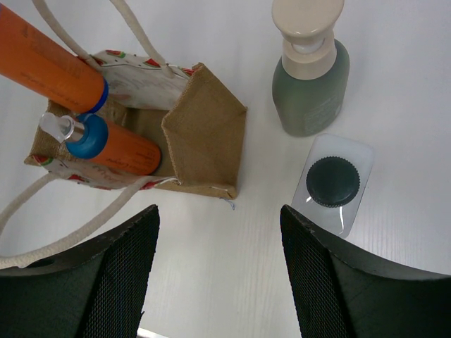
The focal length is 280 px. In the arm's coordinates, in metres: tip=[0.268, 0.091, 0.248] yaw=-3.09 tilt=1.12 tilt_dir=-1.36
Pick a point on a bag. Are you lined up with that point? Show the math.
Bag: at (206, 134)
Spot straight below the gripper: (275, 224)
Gap right in the picture: about -0.065 m
Gap up in the picture: about 0.099 m
Picture right, in the arm's axes = (cos(yaw), sin(yaw)) = (cos(-3.09), sin(-3.09)) = (-0.999, -0.052)
Picture up, in the arm's axes = (-sin(yaw), cos(yaw)) = (0.052, -0.999)
Move = gap right * picture right + gap up * picture up = -0.065 * (-0.999, -0.052) + 0.099 * (0.052, -0.999) = (0.070, -0.096) m
Goal = tip + move = (0.268, 0.091) + (0.070, -0.096) = (0.338, -0.005) m
Length of the move = sqrt(0.070^2 + (-0.096)^2) = 0.119 m
Lined up (within 0.02 m)? 0.119 >= 0.02, so no
